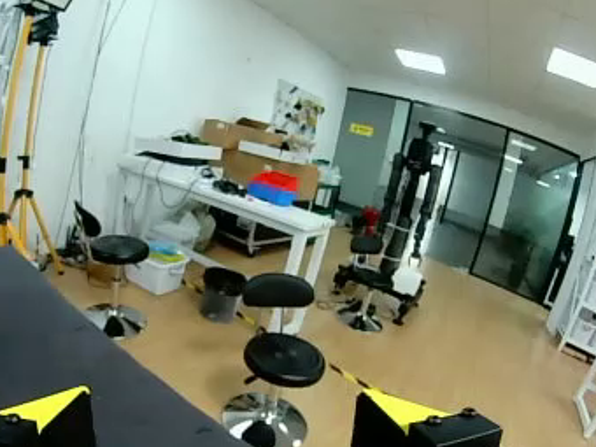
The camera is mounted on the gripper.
So how far is the point at <411, 25> from the point at <468, 125> in m? Number only.
2.32

please estimate depth for the point at <468, 125>
In m, please. Number only.
4.94

Is the point at <302, 428> or the point at <92, 304> the nearer one?
point at <302, 428>

Could you estimate how far the point at <265, 118> is from the camera in m? Number only.
4.10

Quick check: how far is the point at <265, 118> from the point at <488, 74> in m? Number only.
2.72

Check which of the point at <411, 25> and the point at <284, 347> is farther from the camera.
point at <411, 25>

What's the camera depth reading for the point at <488, 74> in m? Number only.
3.68

distance the point at <302, 428> and the point at <284, 347>
In m, please. Number only.
0.39

